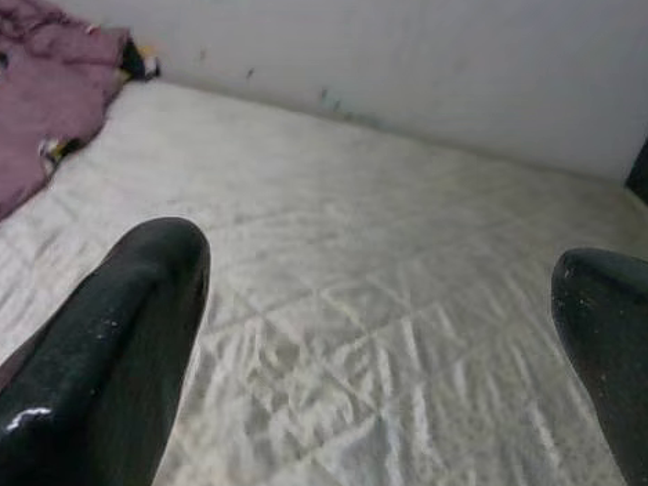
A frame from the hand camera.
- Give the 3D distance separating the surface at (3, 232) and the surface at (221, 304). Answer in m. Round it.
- Approximately 0.30 m.
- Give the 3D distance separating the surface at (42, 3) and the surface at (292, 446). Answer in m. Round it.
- Approximately 1.17 m.
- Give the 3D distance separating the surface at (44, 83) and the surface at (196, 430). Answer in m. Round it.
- Approximately 0.81 m.
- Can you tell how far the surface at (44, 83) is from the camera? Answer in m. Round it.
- The surface at (44, 83) sits about 1.05 m away.
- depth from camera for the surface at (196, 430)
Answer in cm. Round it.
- It's roughly 54 cm from the lens.
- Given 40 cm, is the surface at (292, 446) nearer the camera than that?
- no
